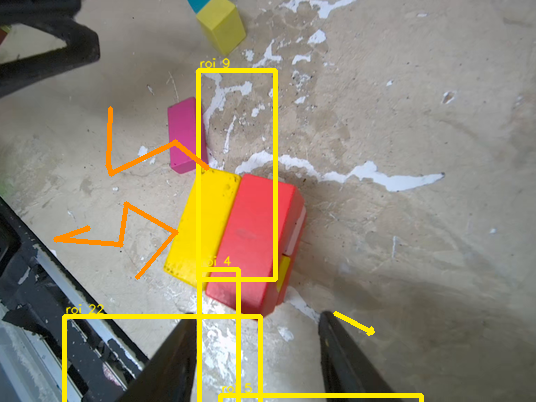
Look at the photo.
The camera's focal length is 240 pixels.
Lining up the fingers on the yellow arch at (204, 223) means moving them 2.5cm to the left and 2.0cm up.
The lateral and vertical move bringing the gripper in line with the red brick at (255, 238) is 0.1cm to the right and 2.0cm up.
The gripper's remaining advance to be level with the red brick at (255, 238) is 2.7cm.
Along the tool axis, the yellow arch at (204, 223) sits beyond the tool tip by 4.0cm.
